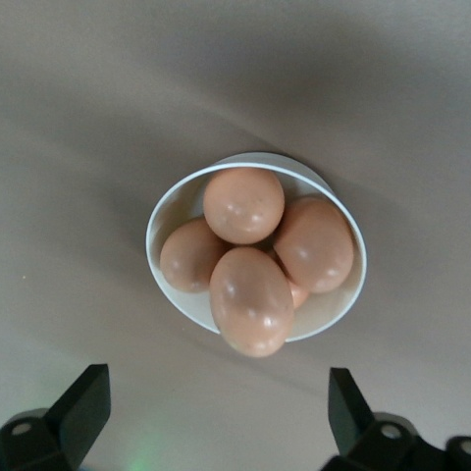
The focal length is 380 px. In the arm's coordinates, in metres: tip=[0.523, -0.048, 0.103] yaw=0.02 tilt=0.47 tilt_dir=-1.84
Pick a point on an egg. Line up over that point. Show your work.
Egg: pixel (250, 293)
Spot straight below the gripper: (234, 322)
Offset right in the picture ≈ 0.007 m
Offset up in the picture ≈ 0.013 m
Picture right, in the arm's axes = (cos(yaw), sin(yaw)) = (cos(0.02), sin(0.02)) = (1.000, 0.020)
Picture up, in the arm's axes = (-sin(yaw), cos(yaw)) = (-0.020, 1.000)
Move = offset right × picture right + offset up × picture up = 0.007 × (1.000, 0.020) + 0.013 × (-0.020, 1.000) = (0.007, 0.013) m
Goal = tip + move = (0.523, -0.048) + (0.007, 0.013) = (0.530, -0.035) m
Distance to move = √(0.007² + 0.013²) = 0.015 m
Already lined up (within 0.02 m)? 0.015 < 0.02, so yes
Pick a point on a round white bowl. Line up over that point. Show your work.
Round white bowl: pixel (179, 206)
Spot straight below the gripper: (234, 322)
Offset right in the picture ≈ -0.038 m
Offset up in the picture ≈ 0.040 m
Picture right, in the arm's axes = (cos(yaw), sin(yaw)) = (cos(0.02), sin(0.02)) = (1.000, 0.020)
Picture up, in the arm's axes = (-sin(yaw), cos(yaw)) = (-0.020, 1.000)
Move = offset right × picture right + offset up × picture up = -0.038 × (1.000, 0.020) + 0.040 × (-0.020, 1.000) = (-0.039, 0.039) m
Goal = tip + move = (0.523, -0.048) + (-0.039, 0.039) = (0.484, -0.009) m
Distance to move = √((-0.039)² + 0.039²) = 0.055 m
Already lined up (within 0.02 m)? 0.055 ≥ 0.02, so no
